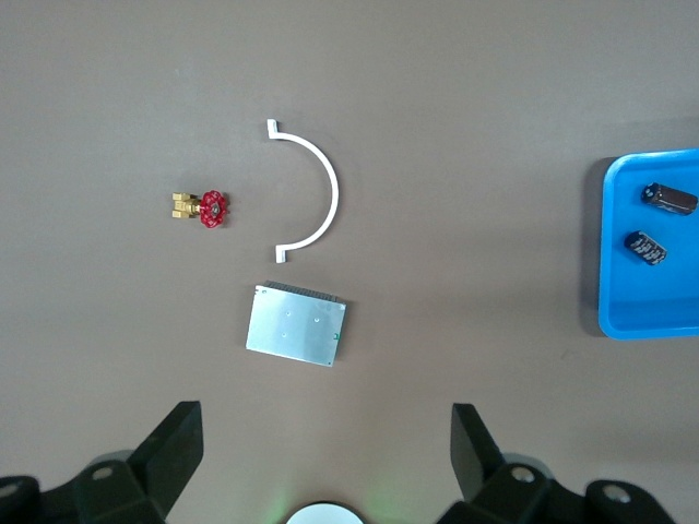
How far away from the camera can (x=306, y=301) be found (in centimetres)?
60.3

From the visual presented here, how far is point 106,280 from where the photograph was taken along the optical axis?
64.3cm

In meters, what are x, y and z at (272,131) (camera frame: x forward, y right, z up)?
(0.573, -0.109, 0.184)

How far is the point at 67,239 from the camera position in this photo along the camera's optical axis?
0.63 m

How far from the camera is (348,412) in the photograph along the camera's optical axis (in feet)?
2.22

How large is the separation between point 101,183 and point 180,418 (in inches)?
23.54

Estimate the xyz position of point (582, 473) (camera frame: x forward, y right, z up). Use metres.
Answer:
(0.686, 0.376, -0.338)

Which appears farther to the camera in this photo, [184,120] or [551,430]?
[551,430]

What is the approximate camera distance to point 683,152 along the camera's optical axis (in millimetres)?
553

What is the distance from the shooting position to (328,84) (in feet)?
1.90

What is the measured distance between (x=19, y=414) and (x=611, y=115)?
3.334ft

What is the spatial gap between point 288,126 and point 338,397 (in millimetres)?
418

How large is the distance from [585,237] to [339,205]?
0.36 m

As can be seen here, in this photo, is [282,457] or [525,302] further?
[282,457]

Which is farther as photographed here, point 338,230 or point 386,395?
point 386,395

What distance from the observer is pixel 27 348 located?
2.188 ft

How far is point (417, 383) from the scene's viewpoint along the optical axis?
0.66 metres
